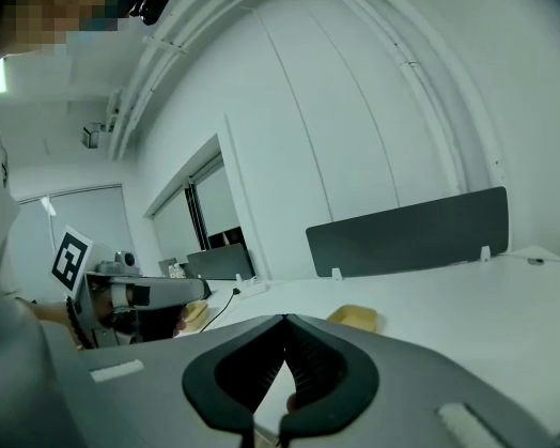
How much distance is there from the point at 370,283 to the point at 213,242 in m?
1.417

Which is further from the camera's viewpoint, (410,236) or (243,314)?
(243,314)

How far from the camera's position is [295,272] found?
2.948 ft

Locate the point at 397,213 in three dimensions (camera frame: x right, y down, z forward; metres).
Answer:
(0.410, -0.043, 0.491)

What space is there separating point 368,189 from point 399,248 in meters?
0.280

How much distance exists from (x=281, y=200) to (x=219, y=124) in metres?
0.716

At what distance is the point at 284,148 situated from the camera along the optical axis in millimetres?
812

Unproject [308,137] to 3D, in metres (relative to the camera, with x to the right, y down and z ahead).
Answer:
(0.136, -0.426, 0.739)

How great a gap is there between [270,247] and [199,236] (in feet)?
3.354

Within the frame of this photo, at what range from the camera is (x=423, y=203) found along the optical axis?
0.436m

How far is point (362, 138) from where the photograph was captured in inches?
24.21

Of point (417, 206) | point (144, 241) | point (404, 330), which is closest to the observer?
point (404, 330)

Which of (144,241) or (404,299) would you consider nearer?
(404,299)

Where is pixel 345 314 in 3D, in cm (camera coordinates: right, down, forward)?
(18.7, 25.7, 39.6)

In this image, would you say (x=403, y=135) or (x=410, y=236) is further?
(x=403, y=135)

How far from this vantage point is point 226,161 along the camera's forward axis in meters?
1.010

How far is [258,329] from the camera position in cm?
8.2

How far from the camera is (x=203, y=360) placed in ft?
0.146

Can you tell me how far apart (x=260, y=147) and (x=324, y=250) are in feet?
2.202

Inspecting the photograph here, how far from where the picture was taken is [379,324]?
13.13 inches

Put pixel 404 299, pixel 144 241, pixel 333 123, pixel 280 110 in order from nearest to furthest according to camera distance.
pixel 404 299
pixel 333 123
pixel 280 110
pixel 144 241

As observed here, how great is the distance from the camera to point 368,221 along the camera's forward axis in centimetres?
55.1

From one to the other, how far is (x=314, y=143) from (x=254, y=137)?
1.231 ft
